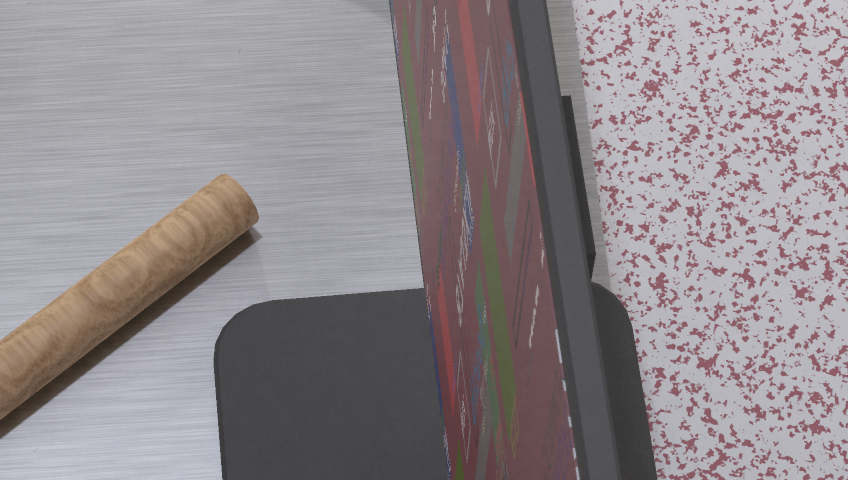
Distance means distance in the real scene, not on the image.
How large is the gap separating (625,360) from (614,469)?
484mm

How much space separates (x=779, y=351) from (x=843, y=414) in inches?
1.45

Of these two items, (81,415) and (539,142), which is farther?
(81,415)

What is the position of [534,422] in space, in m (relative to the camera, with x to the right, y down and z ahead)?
(0.027, 0.045, 0.649)

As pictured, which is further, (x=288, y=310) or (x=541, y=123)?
(x=288, y=310)

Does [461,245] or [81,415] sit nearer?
[461,245]

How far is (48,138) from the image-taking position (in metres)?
1.105

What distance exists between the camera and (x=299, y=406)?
103.6 centimetres

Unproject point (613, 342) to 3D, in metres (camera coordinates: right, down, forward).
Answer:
(0.076, 0.041, 1.054)

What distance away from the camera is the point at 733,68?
1.133 meters

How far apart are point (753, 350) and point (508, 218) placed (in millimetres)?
414

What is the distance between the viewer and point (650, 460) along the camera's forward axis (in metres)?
1.029

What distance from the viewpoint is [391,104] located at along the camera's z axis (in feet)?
3.668

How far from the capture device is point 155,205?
1090mm

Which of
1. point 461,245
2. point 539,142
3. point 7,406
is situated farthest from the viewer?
point 7,406

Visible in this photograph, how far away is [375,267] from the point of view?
1079 millimetres

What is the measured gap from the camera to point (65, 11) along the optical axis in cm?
113.7

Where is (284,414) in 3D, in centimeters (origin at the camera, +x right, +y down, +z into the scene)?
(-5.5, 6.9, 103.4)

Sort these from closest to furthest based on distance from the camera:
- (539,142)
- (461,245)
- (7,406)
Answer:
(539,142)
(461,245)
(7,406)

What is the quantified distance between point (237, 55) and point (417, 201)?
188 millimetres

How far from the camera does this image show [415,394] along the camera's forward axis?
1.040m

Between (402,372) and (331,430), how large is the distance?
0.038m

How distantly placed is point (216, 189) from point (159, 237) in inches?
1.26
